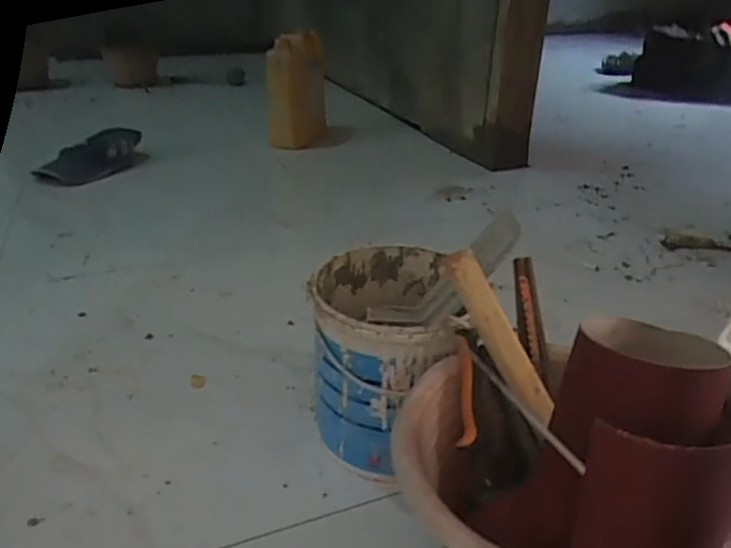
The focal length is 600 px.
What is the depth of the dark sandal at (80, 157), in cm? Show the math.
Edge pixels: (33, 175), (141, 132)
Physical size ≈ 28.1 cm
Size in pixels = √((141 - 33)² + (175 - 132)²) = 116 px
Depth = focal length · physical size / size in pixels = 600 · 28.1 / 116 = 145.3 cm
